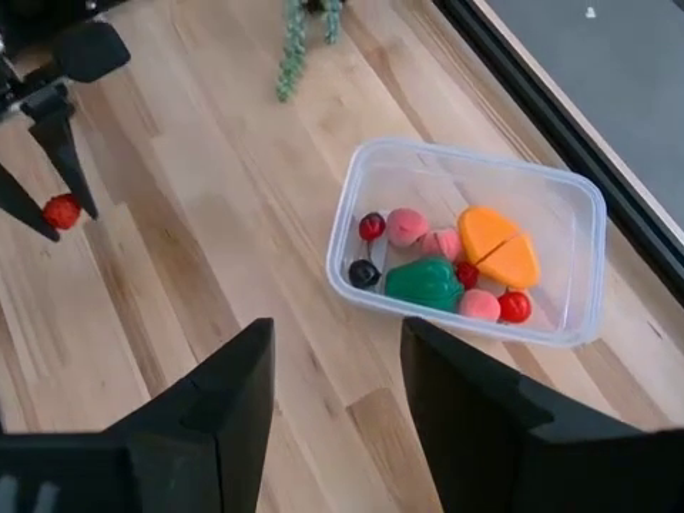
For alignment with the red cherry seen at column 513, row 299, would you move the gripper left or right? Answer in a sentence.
To bring the tool in line with the red cherry seen at column 513, row 299, nudge it right.
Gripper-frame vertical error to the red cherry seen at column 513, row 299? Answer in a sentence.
The up/down offset of the red cherry seen at column 513, row 299 from the tool axis, in gripper coordinates, is 9.9cm down.
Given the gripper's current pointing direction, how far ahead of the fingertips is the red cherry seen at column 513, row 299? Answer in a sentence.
In the pointing direction, the distance still to close between the jaws and the red cherry seen at column 513, row 299 is 22.5cm.
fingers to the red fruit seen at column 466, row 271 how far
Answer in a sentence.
The gap between the jaw tips and the red fruit seen at column 466, row 271 is about 27.9cm.
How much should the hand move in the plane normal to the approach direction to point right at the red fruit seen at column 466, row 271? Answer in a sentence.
The alignment correction needed for the red fruit seen at column 466, row 271 in the gripper's frame is 11.9cm right and 8.1cm down.
